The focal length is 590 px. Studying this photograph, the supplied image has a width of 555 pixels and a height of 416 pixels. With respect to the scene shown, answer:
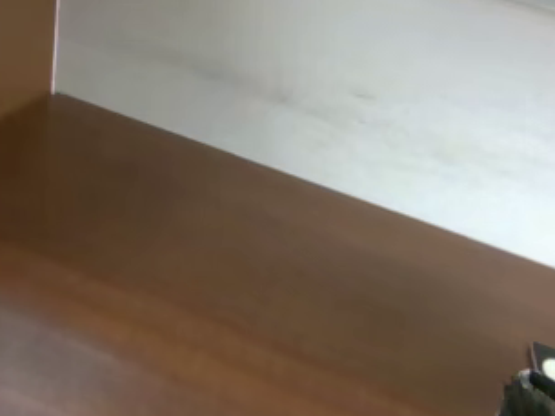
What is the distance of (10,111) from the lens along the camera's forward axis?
0.912m

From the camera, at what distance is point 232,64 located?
3.080 feet

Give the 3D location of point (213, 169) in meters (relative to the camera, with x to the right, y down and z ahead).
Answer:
(-0.103, -0.061, 0.937)

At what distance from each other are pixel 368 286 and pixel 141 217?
0.310 metres

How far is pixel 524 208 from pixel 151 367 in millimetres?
652

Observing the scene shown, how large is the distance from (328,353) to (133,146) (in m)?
0.477

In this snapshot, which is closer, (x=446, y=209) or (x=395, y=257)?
(x=395, y=257)

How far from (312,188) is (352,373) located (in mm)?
404

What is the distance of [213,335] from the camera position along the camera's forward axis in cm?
62.3

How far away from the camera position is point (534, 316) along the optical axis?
0.833 m

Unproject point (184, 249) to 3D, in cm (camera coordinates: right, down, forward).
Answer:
(-11.8, 5.2, 73.7)

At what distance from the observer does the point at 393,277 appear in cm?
82.2

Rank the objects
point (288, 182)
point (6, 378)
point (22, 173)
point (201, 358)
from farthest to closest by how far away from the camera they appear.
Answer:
point (288, 182) > point (22, 173) > point (201, 358) > point (6, 378)

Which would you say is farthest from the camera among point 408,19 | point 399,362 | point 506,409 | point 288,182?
point 288,182

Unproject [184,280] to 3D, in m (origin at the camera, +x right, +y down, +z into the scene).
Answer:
(-0.109, 0.084, 0.684)

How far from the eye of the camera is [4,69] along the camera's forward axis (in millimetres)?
864

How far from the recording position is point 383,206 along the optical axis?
0.994m

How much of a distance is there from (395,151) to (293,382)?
0.468 m

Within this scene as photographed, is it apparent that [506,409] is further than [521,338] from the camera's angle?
No

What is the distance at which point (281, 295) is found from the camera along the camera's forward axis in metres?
0.713

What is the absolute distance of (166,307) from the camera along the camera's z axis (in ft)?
2.086

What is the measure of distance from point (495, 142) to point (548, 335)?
0.939 ft

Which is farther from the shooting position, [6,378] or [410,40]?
[410,40]
